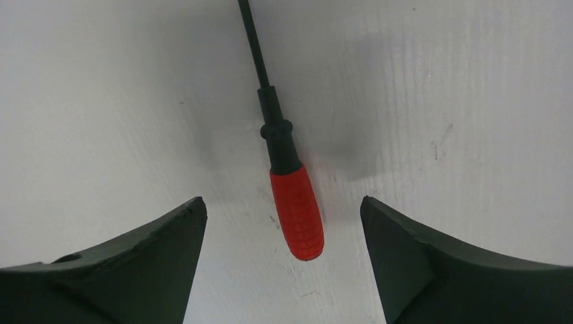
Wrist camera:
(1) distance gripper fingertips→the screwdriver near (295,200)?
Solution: I'd put it at 0.6 cm.
